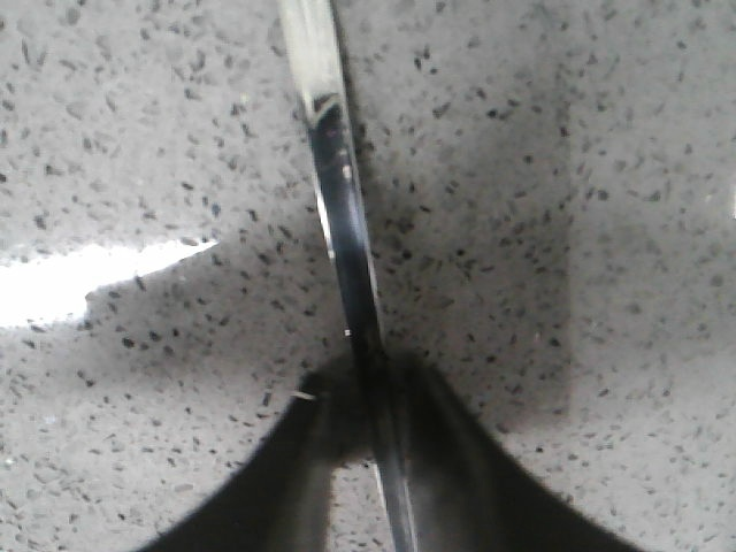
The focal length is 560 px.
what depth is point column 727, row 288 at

Depth: 0.126 meters.

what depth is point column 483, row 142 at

Depth: 0.111 meters.

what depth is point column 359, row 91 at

Depth: 0.106 meters.

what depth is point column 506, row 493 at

Depth: 0.072 meters.

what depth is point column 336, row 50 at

Depth: 0.102 meters.

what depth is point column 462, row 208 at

Depth: 0.115 meters.

